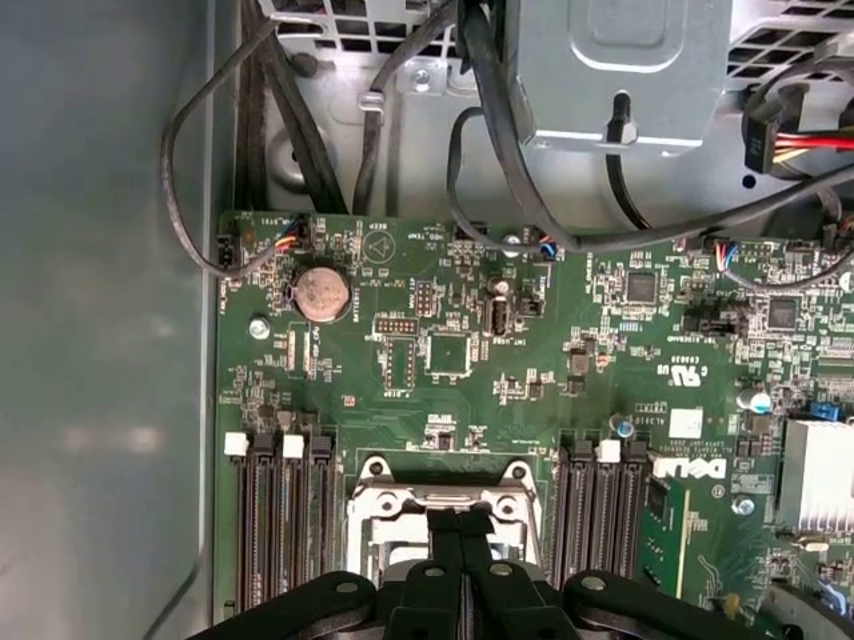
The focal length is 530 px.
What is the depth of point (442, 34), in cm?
18.3
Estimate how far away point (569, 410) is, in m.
0.207
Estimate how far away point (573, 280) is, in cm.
20.4
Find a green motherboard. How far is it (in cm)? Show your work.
Pixel: (431, 354)
Edges: (217, 414), (787, 420)
Span in the image = √((787 - 217)² + (420 - 414)²) = 570 px
True span ≈ 22.6 cm
Depth = focal length × true span / span in the image = 530 × 22.6 / 570 = 21.0 cm
